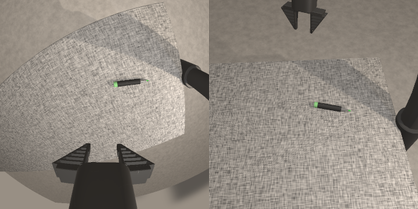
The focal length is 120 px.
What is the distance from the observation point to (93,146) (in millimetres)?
537

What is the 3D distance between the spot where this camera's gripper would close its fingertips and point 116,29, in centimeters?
30.8

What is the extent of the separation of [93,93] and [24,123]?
0.359m

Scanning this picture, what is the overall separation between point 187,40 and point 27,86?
5.084 feet

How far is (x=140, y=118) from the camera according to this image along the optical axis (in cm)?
45.9

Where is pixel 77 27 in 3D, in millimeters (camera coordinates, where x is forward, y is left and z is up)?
(1017, 271, 760)

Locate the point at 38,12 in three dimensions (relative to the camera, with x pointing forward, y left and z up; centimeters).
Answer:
(89.8, 68.9, 95.4)

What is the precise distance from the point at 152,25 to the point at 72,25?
39.78 inches

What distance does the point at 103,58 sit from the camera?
1.133 ft

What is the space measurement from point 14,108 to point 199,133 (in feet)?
8.797

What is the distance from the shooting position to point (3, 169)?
2.583 feet

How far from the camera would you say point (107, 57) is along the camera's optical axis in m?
0.345

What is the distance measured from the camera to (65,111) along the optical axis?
43.9 cm

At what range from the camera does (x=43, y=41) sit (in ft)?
3.512

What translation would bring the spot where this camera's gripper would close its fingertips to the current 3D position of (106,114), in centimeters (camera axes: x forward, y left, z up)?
(29.9, -0.6, 1.7)

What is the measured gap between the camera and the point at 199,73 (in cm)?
29.6

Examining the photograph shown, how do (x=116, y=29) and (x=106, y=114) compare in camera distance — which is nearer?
(x=116, y=29)

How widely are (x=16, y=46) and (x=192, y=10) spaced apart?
6.857ft

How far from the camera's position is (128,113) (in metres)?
0.446

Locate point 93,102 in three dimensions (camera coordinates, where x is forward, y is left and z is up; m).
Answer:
(0.422, 0.037, 0.005)

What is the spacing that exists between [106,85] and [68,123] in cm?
21.3
